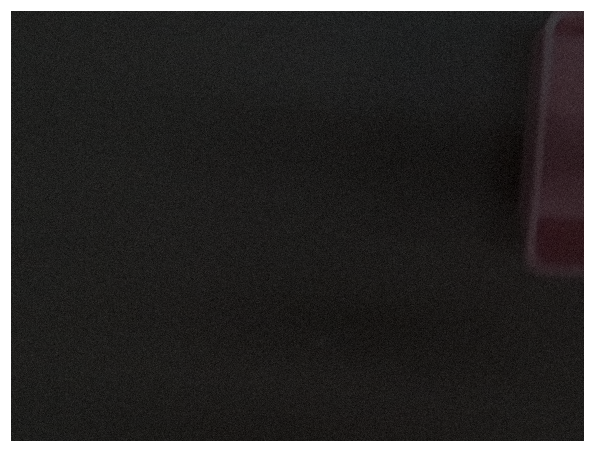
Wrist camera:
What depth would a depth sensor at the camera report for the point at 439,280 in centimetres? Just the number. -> 41.6
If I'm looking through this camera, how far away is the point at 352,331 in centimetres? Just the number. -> 42.8
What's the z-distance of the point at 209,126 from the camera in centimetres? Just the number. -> 40.9
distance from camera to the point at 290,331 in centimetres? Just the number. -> 43.1
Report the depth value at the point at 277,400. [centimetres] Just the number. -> 44.2
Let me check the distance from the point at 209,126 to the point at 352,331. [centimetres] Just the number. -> 13.1
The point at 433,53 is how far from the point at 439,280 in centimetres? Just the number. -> 11.5
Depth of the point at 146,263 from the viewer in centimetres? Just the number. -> 43.0
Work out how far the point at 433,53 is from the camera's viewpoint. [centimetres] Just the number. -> 39.0
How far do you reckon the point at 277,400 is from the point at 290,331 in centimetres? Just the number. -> 4.1
